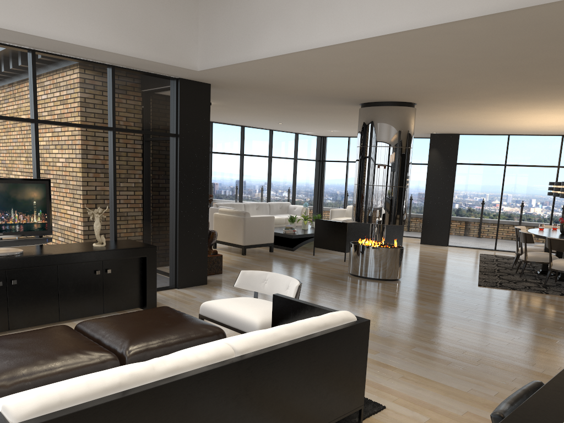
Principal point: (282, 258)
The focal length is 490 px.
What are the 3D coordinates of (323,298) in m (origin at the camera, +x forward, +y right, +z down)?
(6.45, 0.54, 0.53)

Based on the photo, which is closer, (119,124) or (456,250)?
(119,124)

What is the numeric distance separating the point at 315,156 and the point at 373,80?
27.9 ft

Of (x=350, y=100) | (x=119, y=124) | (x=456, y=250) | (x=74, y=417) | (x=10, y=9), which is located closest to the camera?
(x=74, y=417)

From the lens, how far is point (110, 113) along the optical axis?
5653 millimetres

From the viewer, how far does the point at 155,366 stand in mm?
2010

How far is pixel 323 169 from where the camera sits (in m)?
14.4

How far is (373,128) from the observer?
7.43m

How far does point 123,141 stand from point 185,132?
838 mm

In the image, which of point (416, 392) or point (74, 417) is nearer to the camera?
point (74, 417)

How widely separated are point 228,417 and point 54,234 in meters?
4.05

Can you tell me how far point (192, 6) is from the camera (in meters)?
5.48

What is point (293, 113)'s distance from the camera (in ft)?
30.1

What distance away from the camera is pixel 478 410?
137 inches

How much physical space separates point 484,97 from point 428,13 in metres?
3.40

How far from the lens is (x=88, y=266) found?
5033mm

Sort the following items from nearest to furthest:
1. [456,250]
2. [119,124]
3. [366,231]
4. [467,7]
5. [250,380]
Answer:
[250,380]
[467,7]
[119,124]
[366,231]
[456,250]

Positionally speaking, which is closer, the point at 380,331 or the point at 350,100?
the point at 380,331

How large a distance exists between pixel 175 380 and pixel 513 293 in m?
6.54

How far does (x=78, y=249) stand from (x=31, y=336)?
1997mm

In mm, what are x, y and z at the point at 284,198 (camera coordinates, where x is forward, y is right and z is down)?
(13555, 69, -1660)

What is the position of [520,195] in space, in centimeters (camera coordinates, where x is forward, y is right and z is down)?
(1139, 559, -147)

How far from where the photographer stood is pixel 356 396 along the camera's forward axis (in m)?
2.98
